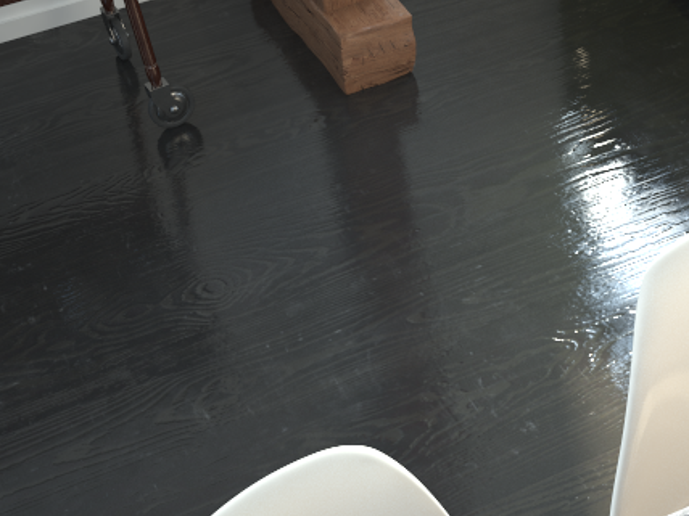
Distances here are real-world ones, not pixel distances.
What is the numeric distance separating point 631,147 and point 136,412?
3.79 feet

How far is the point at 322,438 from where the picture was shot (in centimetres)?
242

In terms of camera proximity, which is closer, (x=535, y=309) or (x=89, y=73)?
(x=535, y=309)

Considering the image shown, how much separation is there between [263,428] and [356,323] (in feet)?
0.94

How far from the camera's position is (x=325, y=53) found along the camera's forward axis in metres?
3.19

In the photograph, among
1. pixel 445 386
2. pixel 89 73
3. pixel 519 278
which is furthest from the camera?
pixel 89 73

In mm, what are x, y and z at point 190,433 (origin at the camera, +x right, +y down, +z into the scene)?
(-259, 299, 2460)

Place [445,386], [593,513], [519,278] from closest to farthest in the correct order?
1. [593,513]
2. [445,386]
3. [519,278]

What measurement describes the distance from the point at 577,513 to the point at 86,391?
90cm

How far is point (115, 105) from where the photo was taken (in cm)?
321

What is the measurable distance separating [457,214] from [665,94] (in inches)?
23.3

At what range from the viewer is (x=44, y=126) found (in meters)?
3.18

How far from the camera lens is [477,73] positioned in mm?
3178

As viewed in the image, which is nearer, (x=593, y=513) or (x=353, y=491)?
(x=353, y=491)

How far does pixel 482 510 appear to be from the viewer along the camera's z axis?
2.27 meters

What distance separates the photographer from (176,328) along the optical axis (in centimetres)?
266

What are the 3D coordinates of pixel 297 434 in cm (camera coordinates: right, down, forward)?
(-8, 30, 243)

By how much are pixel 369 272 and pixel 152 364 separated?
0.44m

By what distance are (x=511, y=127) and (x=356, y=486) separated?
1.77 metres

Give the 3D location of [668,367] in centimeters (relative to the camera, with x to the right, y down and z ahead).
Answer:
(35, 12, 153)

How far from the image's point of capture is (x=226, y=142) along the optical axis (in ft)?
10.1

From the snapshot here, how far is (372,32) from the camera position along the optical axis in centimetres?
309

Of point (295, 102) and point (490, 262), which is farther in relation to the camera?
point (295, 102)
